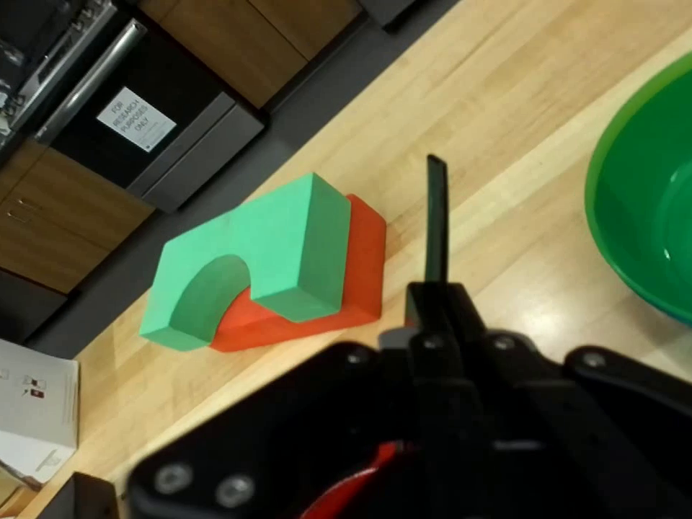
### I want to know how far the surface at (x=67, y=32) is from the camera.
~2394 mm.

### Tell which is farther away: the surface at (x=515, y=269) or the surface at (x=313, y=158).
The surface at (x=313, y=158).

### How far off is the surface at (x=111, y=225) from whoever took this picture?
~3034 mm.

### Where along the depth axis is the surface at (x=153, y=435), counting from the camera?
~426 mm.

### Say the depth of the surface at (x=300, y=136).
~2454 mm.

